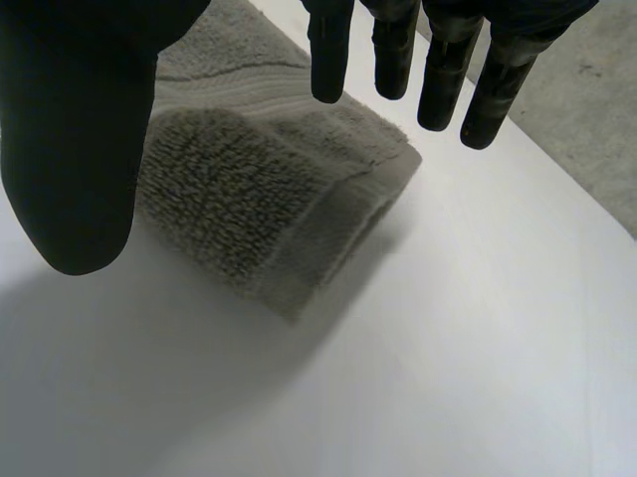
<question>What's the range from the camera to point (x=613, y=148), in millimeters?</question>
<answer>Around 544 millimeters</answer>
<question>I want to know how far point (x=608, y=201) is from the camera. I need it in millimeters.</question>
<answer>Around 574 millimeters</answer>
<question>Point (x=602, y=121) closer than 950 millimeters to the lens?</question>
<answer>Yes</answer>
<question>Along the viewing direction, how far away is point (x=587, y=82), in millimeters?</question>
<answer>Around 528 millimeters</answer>
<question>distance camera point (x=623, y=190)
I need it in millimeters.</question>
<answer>Around 558 millimeters</answer>
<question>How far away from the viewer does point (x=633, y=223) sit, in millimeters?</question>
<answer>Around 570 millimeters</answer>
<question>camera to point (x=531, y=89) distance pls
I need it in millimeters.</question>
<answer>Around 563 millimeters</answer>
